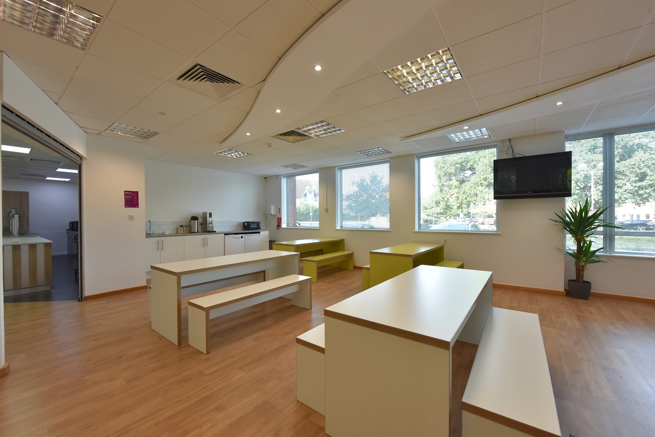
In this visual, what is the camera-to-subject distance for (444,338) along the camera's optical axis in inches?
46.8

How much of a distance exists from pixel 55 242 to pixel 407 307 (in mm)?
12254

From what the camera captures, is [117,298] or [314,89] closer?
[314,89]

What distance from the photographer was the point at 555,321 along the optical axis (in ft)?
11.1

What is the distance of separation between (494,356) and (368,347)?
92 centimetres

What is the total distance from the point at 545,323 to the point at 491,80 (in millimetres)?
3038

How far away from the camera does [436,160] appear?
5820 mm

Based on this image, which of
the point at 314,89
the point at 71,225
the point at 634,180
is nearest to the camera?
the point at 314,89

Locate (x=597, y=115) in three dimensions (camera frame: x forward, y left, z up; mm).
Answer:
(3695, -3831, 1466)

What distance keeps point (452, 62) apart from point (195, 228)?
6608 mm

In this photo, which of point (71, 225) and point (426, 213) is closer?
point (426, 213)

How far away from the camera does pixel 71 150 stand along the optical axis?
12.9 ft

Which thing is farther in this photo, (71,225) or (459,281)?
(71,225)

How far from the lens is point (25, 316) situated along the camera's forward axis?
356 cm

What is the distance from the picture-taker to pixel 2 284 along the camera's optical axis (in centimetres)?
216

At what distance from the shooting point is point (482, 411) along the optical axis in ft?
3.81

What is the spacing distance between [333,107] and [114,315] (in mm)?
4130

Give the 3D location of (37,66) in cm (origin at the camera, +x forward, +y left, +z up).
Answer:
(245, 273, 143)

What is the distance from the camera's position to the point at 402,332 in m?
1.28

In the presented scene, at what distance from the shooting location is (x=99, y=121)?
3.84 metres

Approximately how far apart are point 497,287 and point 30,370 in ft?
21.4

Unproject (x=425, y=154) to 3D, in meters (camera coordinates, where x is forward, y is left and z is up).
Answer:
(5.86, -2.22, 1.45)

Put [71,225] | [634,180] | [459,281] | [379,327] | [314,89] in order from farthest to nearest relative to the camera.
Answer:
[71,225], [634,180], [314,89], [459,281], [379,327]
